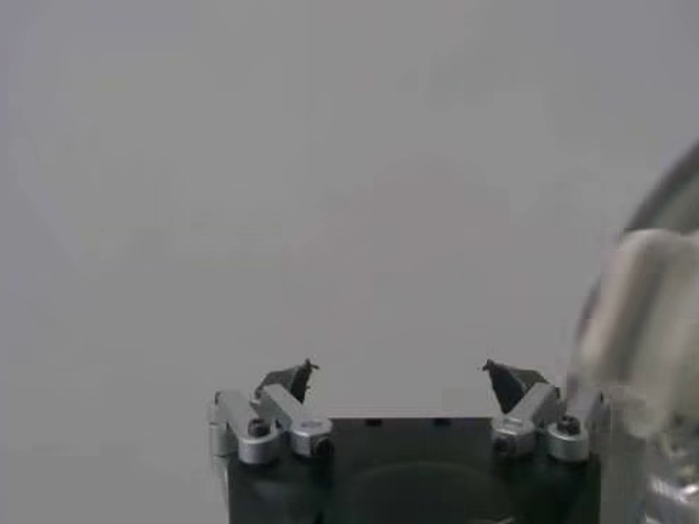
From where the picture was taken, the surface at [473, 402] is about 20 in away.
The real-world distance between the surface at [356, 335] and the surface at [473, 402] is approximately 6 in.
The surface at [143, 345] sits 20 in from the camera.
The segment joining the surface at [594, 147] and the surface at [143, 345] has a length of 21 in.
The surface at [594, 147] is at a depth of 20 in.
